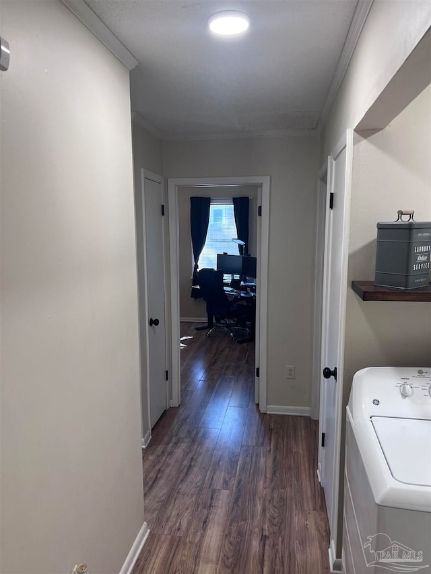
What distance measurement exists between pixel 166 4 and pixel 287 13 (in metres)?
0.43

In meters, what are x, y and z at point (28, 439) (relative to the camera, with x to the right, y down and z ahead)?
(-0.53, 0.43, 1.12)

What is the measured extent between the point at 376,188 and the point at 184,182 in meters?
2.06

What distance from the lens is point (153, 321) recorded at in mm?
3094

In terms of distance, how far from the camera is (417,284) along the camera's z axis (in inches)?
55.2

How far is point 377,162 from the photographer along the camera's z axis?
1617 mm

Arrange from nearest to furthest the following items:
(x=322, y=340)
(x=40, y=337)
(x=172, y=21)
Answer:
1. (x=40, y=337)
2. (x=172, y=21)
3. (x=322, y=340)

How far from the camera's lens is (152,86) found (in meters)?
2.18

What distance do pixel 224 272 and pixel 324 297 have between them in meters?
3.69

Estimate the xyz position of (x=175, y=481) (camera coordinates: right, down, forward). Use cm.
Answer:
(-26, 128, 260)

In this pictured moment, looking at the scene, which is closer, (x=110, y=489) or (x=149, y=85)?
(x=110, y=489)

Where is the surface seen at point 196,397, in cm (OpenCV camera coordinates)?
(-19, 108, 388)

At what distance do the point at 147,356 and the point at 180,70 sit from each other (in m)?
1.94

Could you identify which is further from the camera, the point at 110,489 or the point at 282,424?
the point at 282,424

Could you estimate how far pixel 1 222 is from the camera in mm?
995

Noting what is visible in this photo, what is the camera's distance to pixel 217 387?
13.5 ft

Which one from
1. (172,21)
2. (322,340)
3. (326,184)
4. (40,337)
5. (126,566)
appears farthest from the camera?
(326,184)

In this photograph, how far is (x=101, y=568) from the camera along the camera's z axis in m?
1.59

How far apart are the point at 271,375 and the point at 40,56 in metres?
2.97

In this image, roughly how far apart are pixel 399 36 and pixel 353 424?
1200mm

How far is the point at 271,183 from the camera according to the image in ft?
10.8

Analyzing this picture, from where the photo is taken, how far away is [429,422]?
1.31 metres

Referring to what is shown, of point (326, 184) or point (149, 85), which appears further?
point (326, 184)
